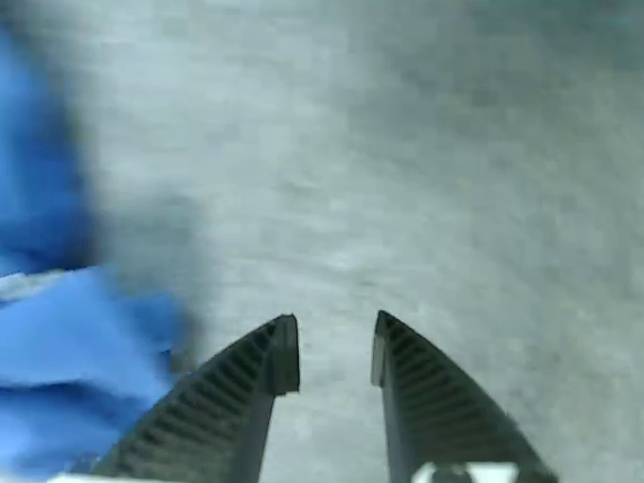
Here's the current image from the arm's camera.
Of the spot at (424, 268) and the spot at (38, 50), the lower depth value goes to the spot at (38, 50).
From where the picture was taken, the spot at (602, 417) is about 0.225 metres away.
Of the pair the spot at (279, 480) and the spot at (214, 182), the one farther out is the spot at (279, 480).
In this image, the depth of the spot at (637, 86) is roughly 0.174 metres.
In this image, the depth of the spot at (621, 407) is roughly 0.224 metres.
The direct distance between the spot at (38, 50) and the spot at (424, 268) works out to 0.155 metres.
